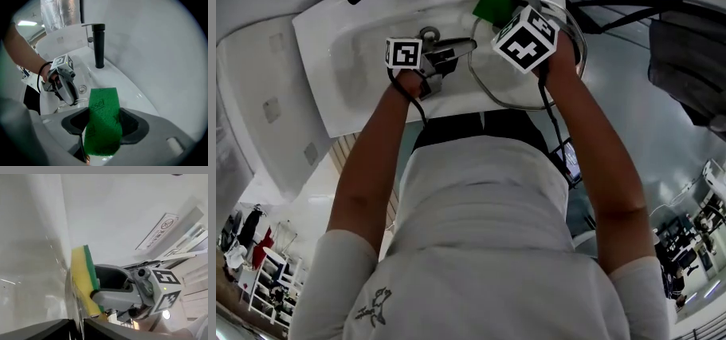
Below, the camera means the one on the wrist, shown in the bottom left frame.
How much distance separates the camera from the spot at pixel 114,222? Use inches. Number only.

12.0

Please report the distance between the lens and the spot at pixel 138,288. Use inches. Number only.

8.0

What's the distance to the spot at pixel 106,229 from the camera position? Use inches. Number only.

12.6

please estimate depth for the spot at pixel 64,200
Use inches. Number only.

7.4

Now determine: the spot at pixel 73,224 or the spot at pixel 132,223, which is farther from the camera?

spot at pixel 132,223

